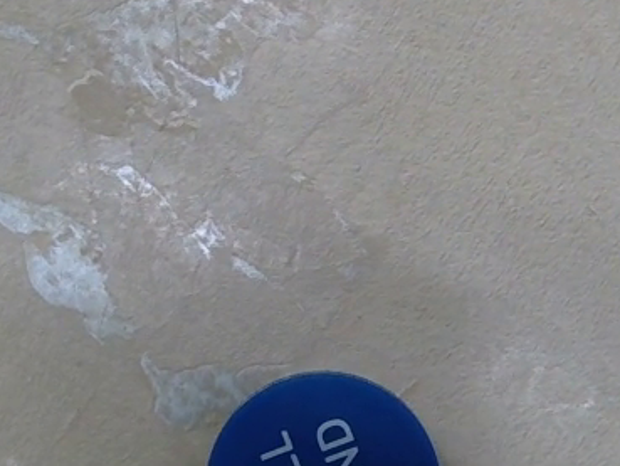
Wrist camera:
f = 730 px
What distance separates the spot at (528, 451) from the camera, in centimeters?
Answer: Approximately 15 centimeters
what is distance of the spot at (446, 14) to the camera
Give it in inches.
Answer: Approximately 6 inches
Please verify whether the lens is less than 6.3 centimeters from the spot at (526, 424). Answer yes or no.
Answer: No
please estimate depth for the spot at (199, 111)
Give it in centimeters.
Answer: Approximately 15 centimeters
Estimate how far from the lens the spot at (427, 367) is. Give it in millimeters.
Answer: Approximately 150 millimeters
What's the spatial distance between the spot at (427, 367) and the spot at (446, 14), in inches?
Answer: Approximately 3 inches
